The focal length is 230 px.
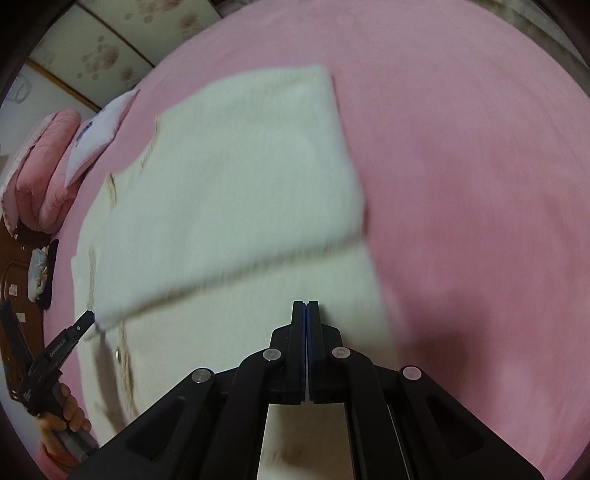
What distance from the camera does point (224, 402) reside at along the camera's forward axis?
6.2cm

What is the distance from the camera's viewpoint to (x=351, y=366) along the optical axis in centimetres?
7.2

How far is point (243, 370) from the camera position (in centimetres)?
7.0

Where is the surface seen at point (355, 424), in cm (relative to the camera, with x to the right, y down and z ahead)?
(1.6, 4.9, 4.8)

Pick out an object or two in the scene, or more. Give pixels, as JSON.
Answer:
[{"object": "cardigan", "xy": [236, 177]}]

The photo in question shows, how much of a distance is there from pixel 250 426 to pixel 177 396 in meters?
0.027

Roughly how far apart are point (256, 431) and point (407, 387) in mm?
50

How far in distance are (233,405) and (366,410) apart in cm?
3.9

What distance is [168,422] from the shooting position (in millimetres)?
45

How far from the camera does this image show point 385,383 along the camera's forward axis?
0.218 ft

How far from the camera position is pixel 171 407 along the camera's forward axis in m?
0.050

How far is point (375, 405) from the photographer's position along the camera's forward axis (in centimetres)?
5.2

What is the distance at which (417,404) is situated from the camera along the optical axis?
0.051 meters

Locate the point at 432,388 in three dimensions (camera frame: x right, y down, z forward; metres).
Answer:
(0.046, 0.048, 0.056)
